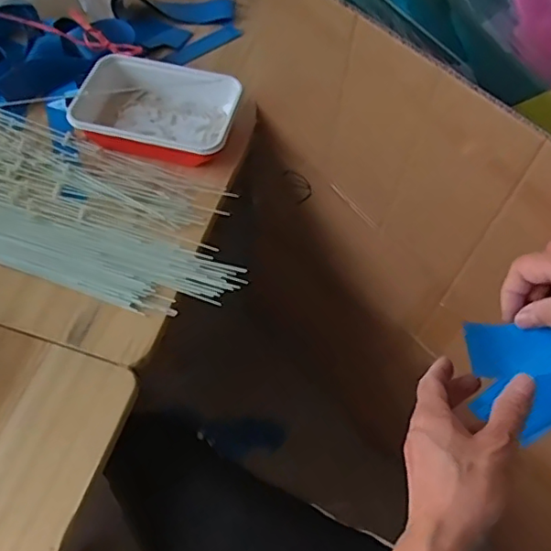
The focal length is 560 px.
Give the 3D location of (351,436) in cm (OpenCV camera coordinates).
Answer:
(13.3, 27.9, 98.0)

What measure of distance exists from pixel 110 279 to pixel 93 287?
0.054 feet

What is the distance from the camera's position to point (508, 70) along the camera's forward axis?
1.509 ft

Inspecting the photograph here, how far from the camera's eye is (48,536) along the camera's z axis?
424 millimetres

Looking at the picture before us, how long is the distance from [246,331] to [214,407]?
0.466 feet

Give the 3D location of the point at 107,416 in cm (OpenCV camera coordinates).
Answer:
(-14.0, 11.8, 47.0)

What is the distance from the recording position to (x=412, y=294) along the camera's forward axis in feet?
1.99

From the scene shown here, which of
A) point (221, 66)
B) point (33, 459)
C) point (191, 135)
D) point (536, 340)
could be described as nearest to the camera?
point (536, 340)

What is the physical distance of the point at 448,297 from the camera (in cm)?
56.8

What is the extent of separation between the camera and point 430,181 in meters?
0.50

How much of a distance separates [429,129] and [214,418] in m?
0.66

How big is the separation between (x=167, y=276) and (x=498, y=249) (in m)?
0.30

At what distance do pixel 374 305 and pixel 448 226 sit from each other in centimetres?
18.4

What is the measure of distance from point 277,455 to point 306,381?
0.14 metres

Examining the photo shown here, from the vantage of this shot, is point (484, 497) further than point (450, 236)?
No

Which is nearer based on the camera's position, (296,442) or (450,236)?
(450,236)

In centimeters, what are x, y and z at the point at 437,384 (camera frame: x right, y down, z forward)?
(10.5, 7.1, 36.5)

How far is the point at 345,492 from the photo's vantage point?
94.7 cm

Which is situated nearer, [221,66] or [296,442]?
[221,66]

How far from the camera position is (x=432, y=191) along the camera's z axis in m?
0.50

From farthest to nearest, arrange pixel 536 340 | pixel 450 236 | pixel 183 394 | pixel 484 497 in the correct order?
pixel 183 394, pixel 450 236, pixel 536 340, pixel 484 497

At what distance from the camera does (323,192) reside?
2.033 ft

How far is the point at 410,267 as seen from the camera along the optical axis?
58.5cm
